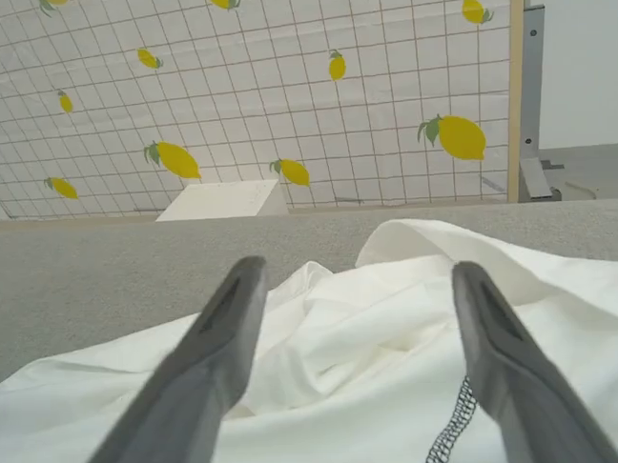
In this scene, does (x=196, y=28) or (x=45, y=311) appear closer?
(x=45, y=311)

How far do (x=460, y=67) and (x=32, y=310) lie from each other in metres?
0.686

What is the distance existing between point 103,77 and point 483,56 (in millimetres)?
727

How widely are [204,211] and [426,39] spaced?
52.5cm

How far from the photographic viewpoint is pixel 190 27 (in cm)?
84.8

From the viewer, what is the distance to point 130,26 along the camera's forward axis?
0.879 metres

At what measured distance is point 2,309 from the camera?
386 millimetres

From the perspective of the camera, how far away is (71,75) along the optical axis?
978mm

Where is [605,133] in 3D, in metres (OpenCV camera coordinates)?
(0.613, -0.203, 0.924)

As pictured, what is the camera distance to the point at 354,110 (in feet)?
2.801

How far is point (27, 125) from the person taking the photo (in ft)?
3.577

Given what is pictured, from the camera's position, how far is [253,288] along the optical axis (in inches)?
3.75

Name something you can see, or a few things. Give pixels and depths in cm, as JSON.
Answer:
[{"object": "lemon-patterned tiled wall", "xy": [256, 79], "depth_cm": 87.4}]

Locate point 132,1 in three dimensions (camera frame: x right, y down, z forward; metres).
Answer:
(-0.314, -0.411, 0.848)

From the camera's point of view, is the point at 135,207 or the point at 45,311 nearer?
the point at 45,311

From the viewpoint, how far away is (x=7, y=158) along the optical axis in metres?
1.172

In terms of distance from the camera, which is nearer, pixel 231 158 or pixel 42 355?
pixel 42 355

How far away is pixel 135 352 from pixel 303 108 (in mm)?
680
